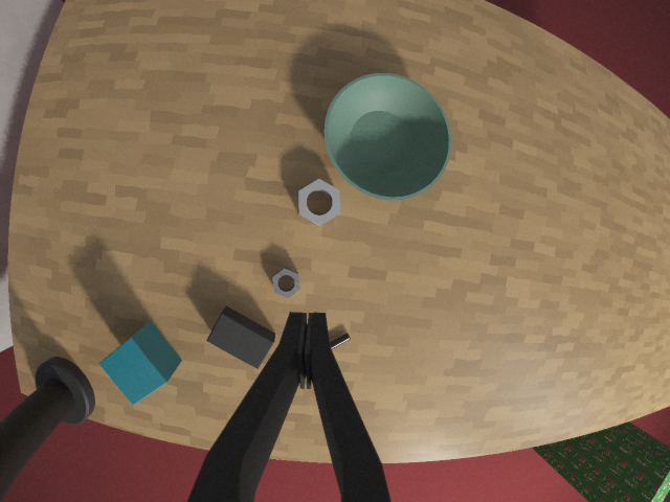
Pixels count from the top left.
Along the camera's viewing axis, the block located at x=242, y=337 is 0.312 m out.
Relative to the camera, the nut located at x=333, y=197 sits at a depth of 0.316 m.
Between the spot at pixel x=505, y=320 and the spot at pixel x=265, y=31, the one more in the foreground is the spot at pixel x=265, y=31.
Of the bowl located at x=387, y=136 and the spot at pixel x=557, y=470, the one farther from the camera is the spot at pixel x=557, y=470.
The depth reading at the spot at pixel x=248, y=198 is 0.326 m.
